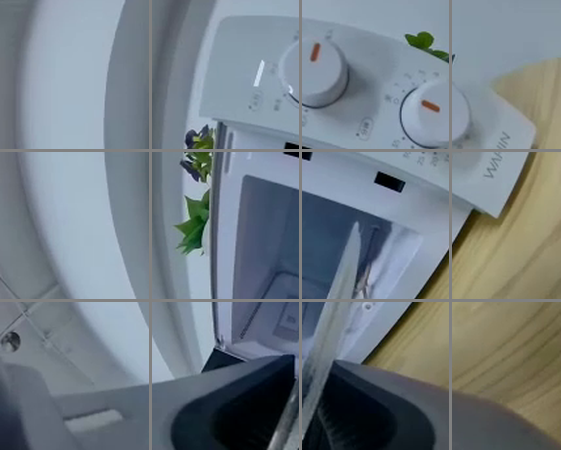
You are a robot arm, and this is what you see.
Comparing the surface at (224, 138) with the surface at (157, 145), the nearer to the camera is the surface at (224, 138).
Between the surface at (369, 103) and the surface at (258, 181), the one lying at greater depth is the surface at (258, 181).
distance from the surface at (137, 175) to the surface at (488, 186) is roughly 816 mm
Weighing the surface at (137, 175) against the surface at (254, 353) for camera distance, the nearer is the surface at (254, 353).
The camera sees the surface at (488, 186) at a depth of 99 mm.
